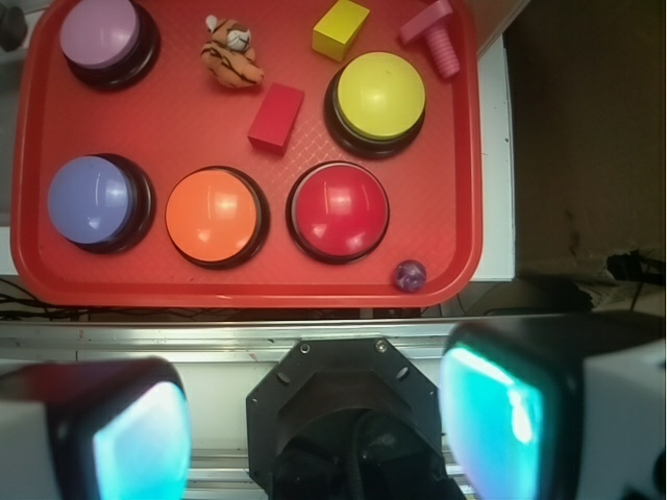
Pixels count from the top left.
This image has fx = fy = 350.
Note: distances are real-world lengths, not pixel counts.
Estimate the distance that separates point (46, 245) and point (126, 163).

About 105 millimeters

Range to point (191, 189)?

About 268 millimeters

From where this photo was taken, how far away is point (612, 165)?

About 271 millimeters

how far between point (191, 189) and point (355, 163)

About 140 millimeters

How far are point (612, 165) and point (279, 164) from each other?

About 286 millimeters

